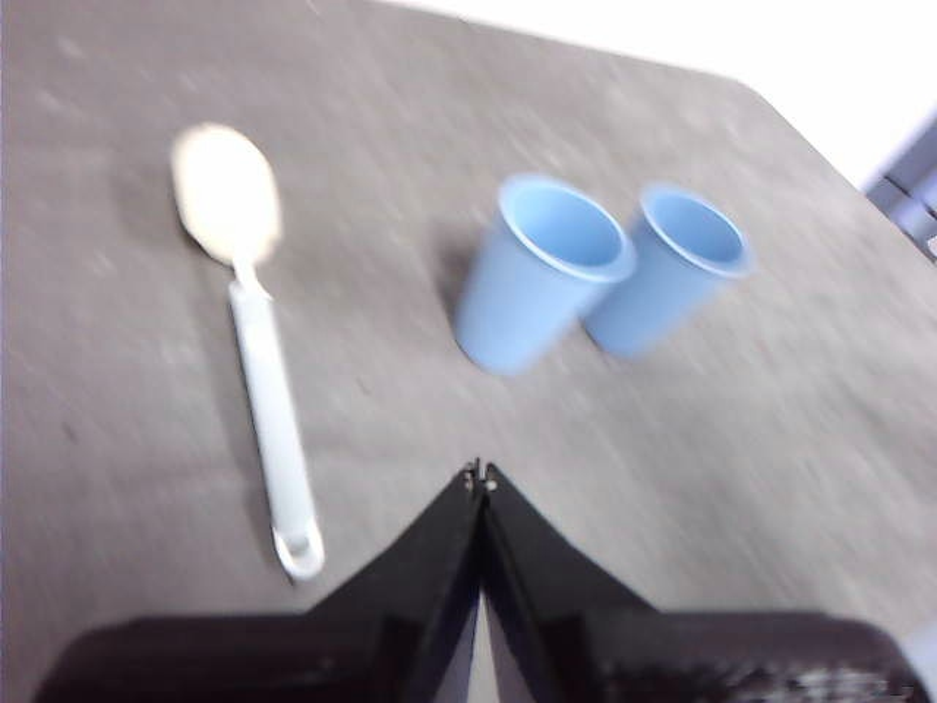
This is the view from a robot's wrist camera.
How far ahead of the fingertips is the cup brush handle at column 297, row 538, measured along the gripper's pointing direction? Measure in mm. That'd be 142 millimetres.
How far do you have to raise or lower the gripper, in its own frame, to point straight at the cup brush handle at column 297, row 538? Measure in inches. The gripper should go 4.5 inches down.
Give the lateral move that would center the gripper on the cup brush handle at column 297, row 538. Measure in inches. Maybe 3.3 inches left.
